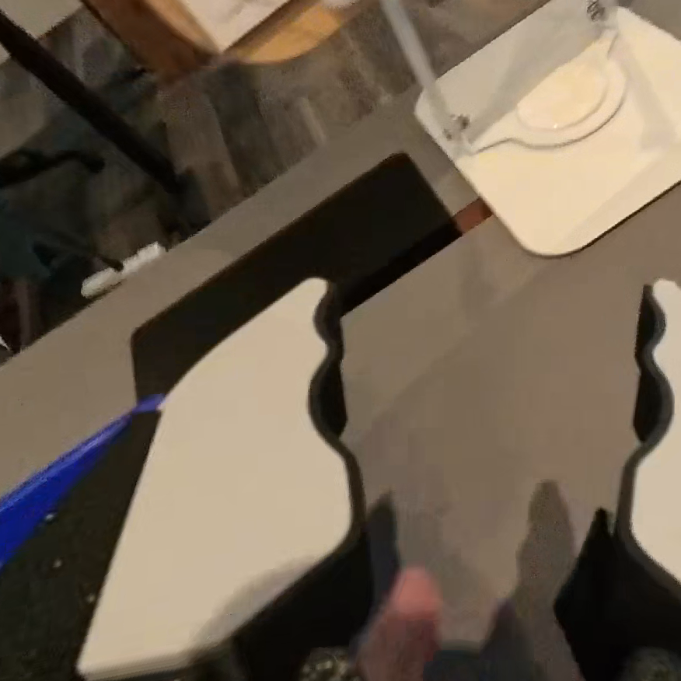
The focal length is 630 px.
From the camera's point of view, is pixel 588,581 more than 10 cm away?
Yes

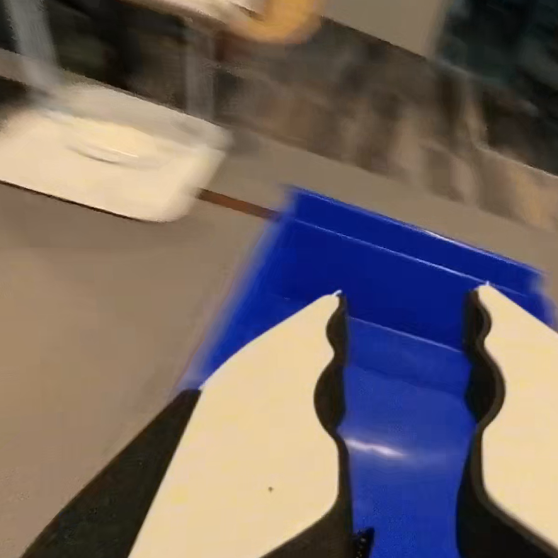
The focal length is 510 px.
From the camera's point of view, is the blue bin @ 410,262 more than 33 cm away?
Yes

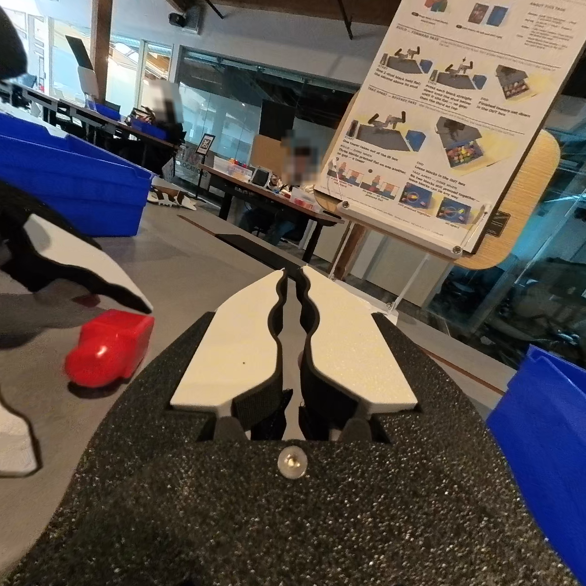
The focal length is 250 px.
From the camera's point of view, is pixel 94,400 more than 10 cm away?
Yes

